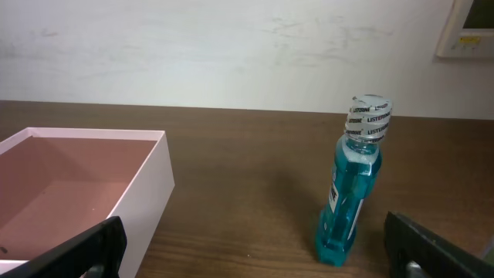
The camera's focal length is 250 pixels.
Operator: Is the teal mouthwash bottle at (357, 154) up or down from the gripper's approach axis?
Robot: Down.
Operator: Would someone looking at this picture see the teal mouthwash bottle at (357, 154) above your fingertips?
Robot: Yes.
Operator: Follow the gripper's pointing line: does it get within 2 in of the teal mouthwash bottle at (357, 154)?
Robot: No.
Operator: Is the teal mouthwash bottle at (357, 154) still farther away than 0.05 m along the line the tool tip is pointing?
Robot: Yes.
